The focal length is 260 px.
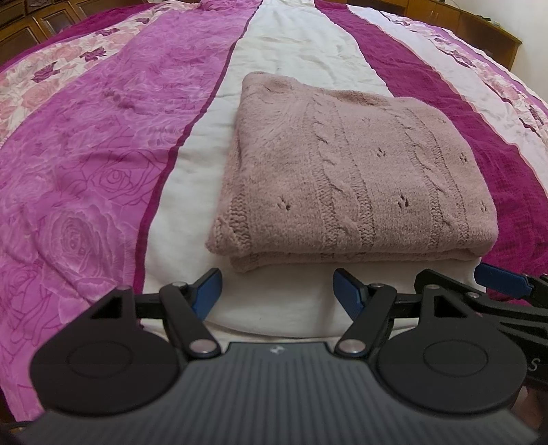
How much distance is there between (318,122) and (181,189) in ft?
0.406

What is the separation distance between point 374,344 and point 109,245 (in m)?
0.185

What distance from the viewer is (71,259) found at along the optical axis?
15.3 cm

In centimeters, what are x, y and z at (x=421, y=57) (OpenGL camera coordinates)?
(38.5, 41.3, -50.8)

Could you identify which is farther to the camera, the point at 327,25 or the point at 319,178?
the point at 327,25

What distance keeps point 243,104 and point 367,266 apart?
161mm

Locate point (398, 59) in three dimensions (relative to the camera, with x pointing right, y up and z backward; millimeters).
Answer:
(279, 352, -465)

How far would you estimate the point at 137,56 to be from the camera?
0.416 m

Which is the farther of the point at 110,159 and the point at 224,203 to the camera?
the point at 110,159

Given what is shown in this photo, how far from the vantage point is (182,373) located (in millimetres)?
49

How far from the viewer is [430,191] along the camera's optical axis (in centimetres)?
15.3

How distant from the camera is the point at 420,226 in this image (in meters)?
0.146

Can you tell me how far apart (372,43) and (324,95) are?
467mm

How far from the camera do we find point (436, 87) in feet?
1.301

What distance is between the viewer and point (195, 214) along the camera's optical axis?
0.182 meters

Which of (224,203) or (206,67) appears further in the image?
(206,67)

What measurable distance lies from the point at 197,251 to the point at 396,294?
0.128m

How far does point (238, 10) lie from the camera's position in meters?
0.835

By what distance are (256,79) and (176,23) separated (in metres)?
0.754

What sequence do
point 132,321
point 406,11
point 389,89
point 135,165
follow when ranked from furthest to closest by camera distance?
point 406,11 > point 389,89 > point 135,165 > point 132,321

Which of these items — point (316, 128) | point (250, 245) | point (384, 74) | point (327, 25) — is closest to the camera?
point (250, 245)

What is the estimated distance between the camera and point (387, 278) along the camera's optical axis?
0.530 ft

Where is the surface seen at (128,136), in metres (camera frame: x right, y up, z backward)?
(-0.169, 0.085, -0.242)
